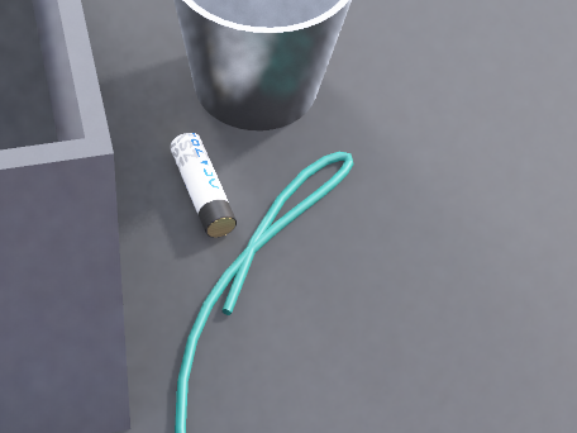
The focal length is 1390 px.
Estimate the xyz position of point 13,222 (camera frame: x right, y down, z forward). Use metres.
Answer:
(-0.084, 0.002, 0.430)

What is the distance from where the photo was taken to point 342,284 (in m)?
0.598

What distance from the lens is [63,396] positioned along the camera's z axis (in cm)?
51.9

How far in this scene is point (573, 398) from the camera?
571mm

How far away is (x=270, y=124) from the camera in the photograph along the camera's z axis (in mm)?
643

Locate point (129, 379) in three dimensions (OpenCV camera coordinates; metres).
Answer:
(-0.064, 0.066, 0.564)

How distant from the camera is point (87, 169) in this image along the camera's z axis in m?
0.418

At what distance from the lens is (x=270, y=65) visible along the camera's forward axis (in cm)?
59.9

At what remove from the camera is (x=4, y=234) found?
0.433 m

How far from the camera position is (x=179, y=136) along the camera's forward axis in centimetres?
62.4

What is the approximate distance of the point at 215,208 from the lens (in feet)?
1.970
